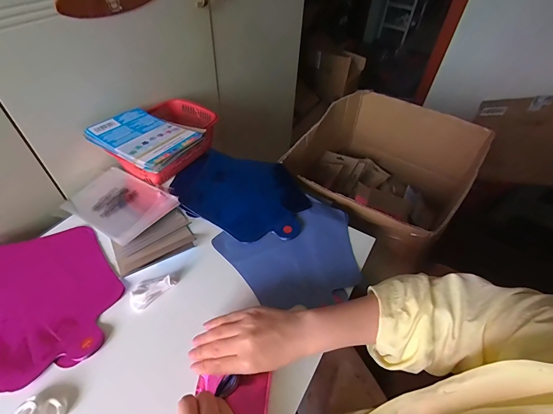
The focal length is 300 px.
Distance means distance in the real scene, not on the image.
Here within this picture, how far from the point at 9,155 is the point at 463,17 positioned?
1.52 metres

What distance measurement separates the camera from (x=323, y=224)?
54.5 centimetres

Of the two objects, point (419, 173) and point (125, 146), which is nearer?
point (125, 146)

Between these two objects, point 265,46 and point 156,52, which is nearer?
point 156,52

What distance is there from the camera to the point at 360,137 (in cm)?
108.1

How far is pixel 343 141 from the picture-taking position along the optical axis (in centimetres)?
111.1

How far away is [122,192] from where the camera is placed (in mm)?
569

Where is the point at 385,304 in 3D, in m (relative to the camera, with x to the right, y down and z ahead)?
(0.127, 0.113, 0.347)

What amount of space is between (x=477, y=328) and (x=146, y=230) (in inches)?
19.08

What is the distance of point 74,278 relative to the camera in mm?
443

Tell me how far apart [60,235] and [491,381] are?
601mm

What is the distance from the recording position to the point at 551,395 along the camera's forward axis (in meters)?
0.23

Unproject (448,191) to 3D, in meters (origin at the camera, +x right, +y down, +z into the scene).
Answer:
(0.615, -0.054, 1.073)

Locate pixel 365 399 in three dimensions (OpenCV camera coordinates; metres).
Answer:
(0.149, 0.322, 0.495)

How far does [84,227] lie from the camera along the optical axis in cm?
50.9

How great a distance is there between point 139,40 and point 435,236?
77.6 cm

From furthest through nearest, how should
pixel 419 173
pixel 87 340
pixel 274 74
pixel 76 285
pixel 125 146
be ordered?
pixel 274 74
pixel 419 173
pixel 125 146
pixel 76 285
pixel 87 340

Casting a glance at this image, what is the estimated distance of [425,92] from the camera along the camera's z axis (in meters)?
2.29

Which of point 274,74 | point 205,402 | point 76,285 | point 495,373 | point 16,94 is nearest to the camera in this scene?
point 495,373

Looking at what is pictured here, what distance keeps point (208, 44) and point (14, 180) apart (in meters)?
0.52

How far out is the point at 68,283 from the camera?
17.19 inches

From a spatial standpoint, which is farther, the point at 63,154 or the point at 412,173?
the point at 412,173

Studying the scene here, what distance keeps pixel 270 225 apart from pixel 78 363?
13.03 inches
